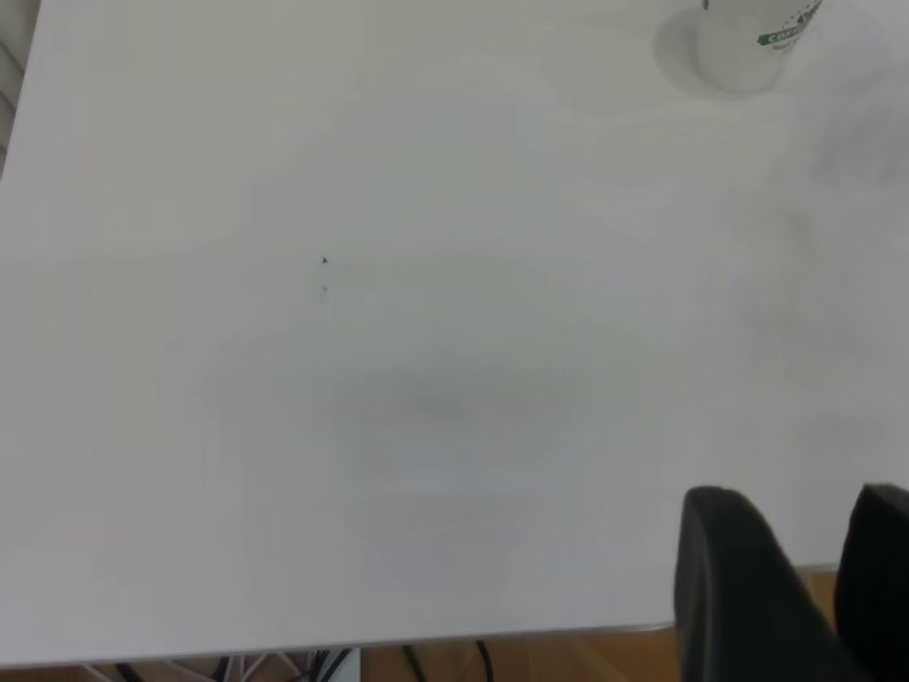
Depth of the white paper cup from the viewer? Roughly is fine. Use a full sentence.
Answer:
The white paper cup sits 580 millimetres from the camera.
